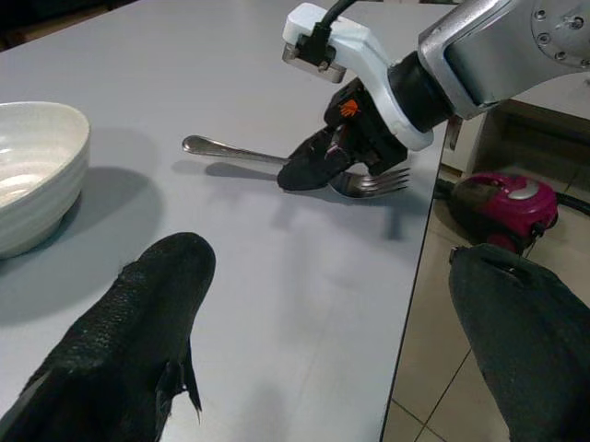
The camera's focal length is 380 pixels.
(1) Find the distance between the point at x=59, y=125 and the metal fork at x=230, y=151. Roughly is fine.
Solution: Approx. 0.13 m.
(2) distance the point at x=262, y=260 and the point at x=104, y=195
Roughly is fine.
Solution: Approx. 0.15 m.
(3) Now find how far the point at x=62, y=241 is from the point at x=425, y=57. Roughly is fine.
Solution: Approx. 0.26 m.
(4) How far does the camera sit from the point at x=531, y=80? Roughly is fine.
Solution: Approx. 0.18 m.
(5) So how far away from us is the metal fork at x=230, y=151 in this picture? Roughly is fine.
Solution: Approx. 0.32 m.
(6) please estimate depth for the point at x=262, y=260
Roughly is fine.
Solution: Approx. 0.24 m.
